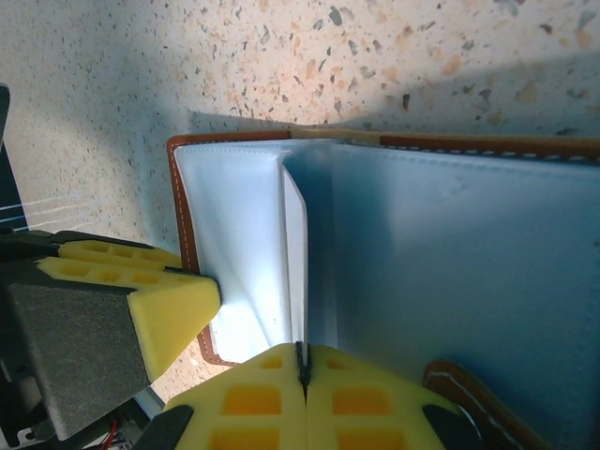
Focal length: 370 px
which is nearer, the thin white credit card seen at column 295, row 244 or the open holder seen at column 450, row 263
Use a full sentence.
In this photo, of the thin white credit card seen at column 295, row 244 and the open holder seen at column 450, row 263, the one closer to the camera is the open holder.
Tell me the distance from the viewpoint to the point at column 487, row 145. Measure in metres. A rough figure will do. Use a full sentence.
Measured from the camera, the point at column 487, row 145 is 0.07 metres away.
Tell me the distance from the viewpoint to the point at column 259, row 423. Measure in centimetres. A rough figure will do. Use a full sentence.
The point at column 259, row 423 has a depth from the camera of 6 centimetres.
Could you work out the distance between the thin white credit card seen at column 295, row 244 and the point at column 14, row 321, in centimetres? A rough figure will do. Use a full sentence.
From the thin white credit card seen at column 295, row 244 to the point at column 14, row 321 it is 9 centimetres.
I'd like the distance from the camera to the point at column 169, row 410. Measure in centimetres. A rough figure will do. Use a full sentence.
The camera is separated from the point at column 169, row 410 by 6 centimetres.
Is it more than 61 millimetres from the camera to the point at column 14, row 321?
Yep
